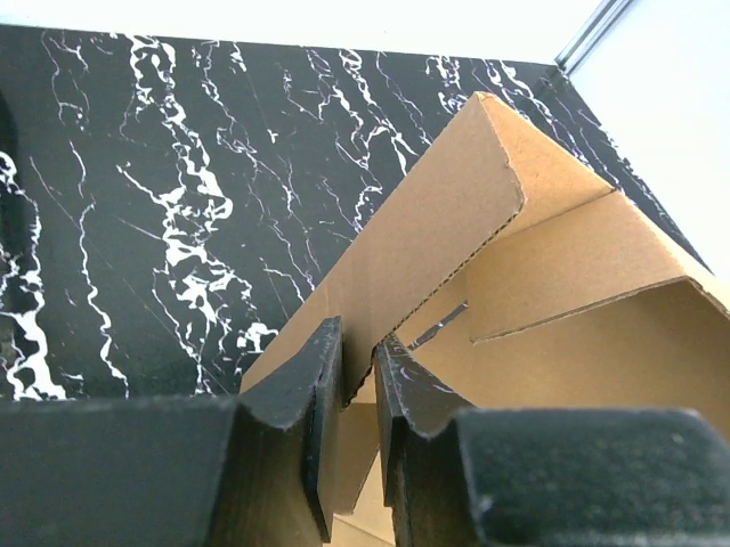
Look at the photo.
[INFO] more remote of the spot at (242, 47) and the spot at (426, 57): the spot at (426, 57)
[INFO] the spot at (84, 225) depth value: 308 mm
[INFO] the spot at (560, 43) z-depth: 715 mm
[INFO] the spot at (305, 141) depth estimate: 420 mm
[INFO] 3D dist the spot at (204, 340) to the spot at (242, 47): 320 mm
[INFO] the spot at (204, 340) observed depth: 300 mm
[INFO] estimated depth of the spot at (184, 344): 294 mm
